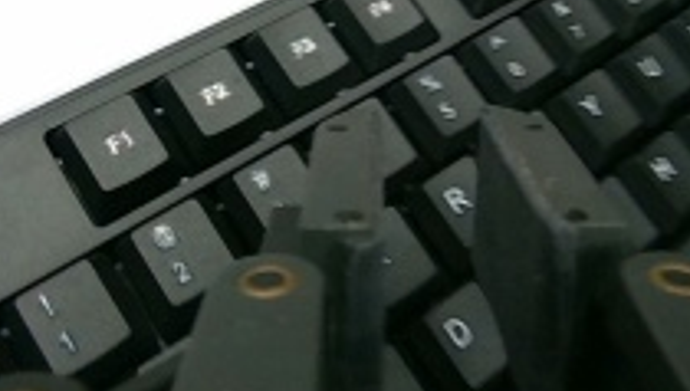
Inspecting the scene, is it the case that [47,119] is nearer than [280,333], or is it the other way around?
[280,333]

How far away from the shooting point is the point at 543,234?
0.08m

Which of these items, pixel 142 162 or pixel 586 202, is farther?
pixel 142 162

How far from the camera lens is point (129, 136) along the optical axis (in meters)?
0.12

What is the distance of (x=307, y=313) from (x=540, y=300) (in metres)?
0.03

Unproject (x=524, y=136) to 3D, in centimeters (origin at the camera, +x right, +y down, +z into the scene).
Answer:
(2.3, -0.8, 9.2)

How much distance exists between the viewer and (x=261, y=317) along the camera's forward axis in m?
0.07

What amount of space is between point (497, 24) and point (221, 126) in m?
0.06

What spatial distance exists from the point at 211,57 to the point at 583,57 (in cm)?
7.7

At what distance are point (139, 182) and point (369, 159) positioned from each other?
0.05 m

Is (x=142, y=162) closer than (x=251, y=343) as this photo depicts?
No

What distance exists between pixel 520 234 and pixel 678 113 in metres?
0.09

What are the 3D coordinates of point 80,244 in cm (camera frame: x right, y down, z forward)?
(-4.3, 0.8, 11.8)

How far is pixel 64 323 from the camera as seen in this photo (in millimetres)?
112

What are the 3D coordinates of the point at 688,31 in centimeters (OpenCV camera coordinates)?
(7.8, -3.7, 15.6)

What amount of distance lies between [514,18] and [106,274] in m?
0.09

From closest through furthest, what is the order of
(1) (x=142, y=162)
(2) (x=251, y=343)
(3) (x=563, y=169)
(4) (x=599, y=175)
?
(2) (x=251, y=343) → (3) (x=563, y=169) → (1) (x=142, y=162) → (4) (x=599, y=175)

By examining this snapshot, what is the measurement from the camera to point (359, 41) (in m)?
0.14

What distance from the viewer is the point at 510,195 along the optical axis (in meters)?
0.09

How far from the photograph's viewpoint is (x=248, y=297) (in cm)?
6.9

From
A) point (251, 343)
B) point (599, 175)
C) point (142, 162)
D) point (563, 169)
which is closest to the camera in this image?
point (251, 343)

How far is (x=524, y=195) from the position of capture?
82 millimetres

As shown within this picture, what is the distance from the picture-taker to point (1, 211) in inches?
4.62
